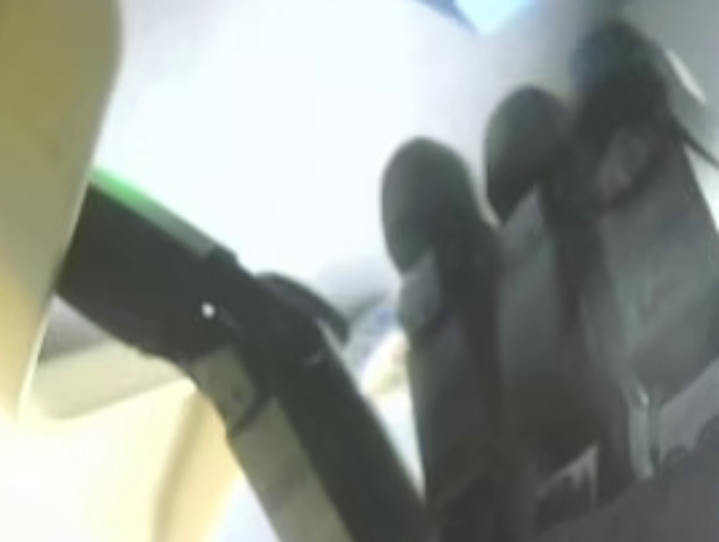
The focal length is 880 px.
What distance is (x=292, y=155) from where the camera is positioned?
231mm

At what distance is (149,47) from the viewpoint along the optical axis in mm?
187

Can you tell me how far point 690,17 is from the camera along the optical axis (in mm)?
291

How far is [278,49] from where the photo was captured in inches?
8.36

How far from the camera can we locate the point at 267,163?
0.23 m

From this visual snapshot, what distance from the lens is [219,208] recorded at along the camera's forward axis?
220mm

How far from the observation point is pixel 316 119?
9.09 inches

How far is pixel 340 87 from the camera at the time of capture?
232 millimetres

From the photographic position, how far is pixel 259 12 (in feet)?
0.67
